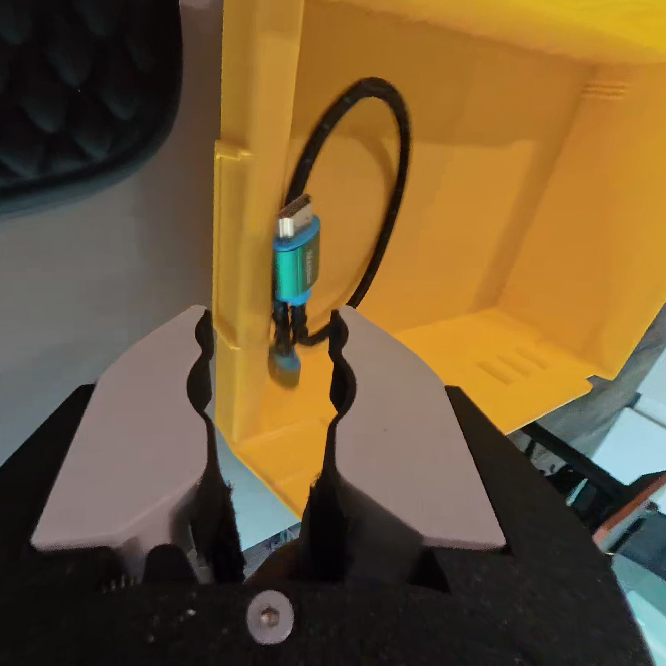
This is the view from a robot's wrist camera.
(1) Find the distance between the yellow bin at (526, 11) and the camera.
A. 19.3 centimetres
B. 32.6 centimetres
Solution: A.
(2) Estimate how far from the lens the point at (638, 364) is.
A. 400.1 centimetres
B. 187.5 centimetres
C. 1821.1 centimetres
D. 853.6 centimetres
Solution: A.
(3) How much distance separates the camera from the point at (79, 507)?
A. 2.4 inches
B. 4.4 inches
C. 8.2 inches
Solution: A.
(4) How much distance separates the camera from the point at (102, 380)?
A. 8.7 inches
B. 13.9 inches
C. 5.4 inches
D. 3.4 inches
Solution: D.
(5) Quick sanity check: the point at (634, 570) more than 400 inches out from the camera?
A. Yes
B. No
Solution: B.
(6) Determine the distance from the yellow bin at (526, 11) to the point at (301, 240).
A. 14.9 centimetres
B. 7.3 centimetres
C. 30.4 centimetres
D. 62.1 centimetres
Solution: A.
